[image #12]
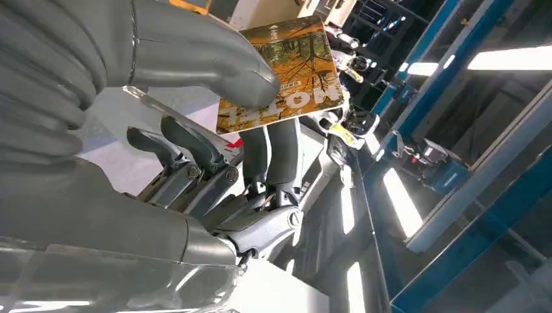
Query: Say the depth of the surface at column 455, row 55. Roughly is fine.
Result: 3.9 m
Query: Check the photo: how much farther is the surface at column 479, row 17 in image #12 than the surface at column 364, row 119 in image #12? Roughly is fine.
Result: 1.4 m
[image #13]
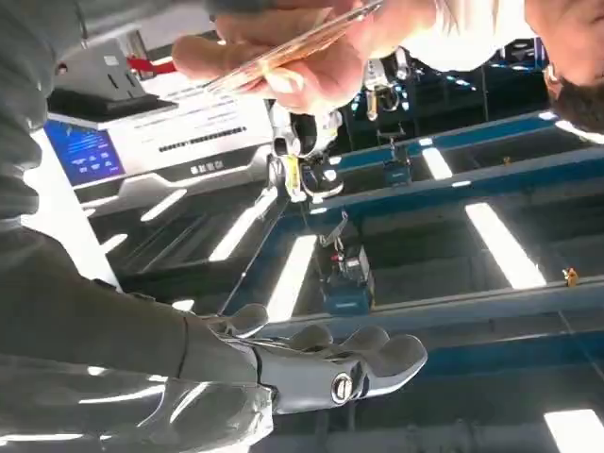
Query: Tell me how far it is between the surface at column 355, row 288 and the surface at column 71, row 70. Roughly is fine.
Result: 1.8 m
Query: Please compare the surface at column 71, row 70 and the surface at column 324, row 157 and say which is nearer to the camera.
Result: The surface at column 71, row 70
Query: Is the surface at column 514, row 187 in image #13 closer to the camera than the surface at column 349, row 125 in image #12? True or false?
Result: False
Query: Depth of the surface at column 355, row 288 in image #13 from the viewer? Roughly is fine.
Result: 2.4 m
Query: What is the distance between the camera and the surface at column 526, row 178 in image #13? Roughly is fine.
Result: 4.2 m
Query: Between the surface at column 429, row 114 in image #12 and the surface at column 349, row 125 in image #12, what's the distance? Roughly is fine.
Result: 2.7 m
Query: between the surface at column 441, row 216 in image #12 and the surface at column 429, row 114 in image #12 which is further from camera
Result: The surface at column 429, row 114 in image #12
